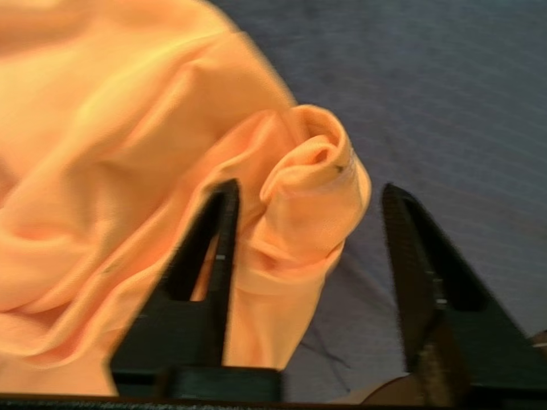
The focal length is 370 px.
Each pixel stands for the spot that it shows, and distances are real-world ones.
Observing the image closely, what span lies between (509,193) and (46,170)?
210mm

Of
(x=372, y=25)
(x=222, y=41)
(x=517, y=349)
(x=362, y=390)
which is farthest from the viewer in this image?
(x=362, y=390)

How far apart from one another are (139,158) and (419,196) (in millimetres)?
131

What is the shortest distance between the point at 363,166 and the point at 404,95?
0.036m

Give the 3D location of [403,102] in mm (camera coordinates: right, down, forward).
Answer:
(59, -46, 166)

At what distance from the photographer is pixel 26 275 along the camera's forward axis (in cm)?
11.7

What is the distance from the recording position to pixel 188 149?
4.86 inches

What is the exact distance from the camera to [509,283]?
21.7 centimetres

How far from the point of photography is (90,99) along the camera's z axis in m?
0.117

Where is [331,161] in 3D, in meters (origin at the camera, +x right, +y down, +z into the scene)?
(0.018, -0.013, 0.112)

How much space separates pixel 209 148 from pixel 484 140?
0.136 m

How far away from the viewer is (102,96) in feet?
0.378

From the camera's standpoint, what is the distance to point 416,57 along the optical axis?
0.530ft

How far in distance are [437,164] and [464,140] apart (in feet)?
0.056

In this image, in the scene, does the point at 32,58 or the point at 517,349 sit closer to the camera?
the point at 517,349

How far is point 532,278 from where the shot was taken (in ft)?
0.717

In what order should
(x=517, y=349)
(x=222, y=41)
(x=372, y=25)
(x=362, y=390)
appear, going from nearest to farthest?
(x=517, y=349)
(x=222, y=41)
(x=372, y=25)
(x=362, y=390)

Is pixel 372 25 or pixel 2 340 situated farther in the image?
pixel 372 25

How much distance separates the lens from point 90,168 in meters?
0.115

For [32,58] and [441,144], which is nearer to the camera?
[32,58]

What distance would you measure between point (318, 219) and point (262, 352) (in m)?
0.059

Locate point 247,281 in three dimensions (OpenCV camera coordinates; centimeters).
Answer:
(-0.9, 2.6, 12.7)

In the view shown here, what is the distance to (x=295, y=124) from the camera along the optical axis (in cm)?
12.5
